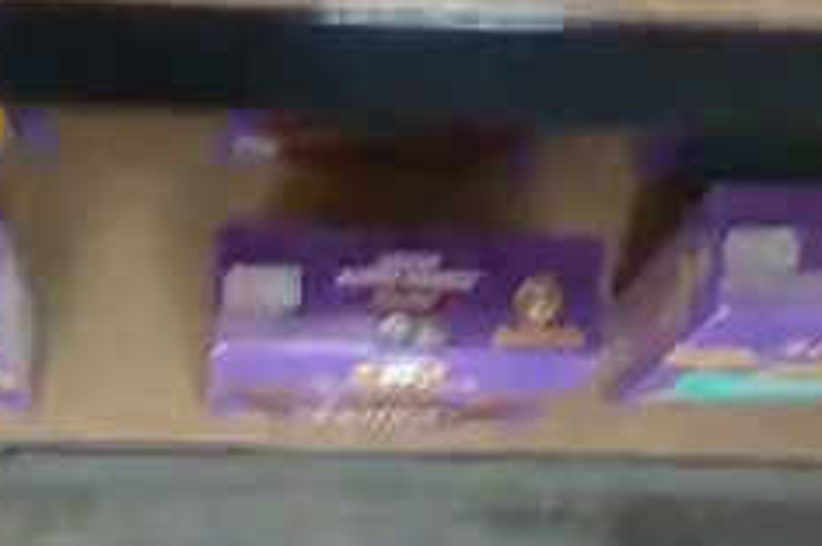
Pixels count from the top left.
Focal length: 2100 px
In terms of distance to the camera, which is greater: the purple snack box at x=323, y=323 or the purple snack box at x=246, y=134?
The purple snack box at x=246, y=134.

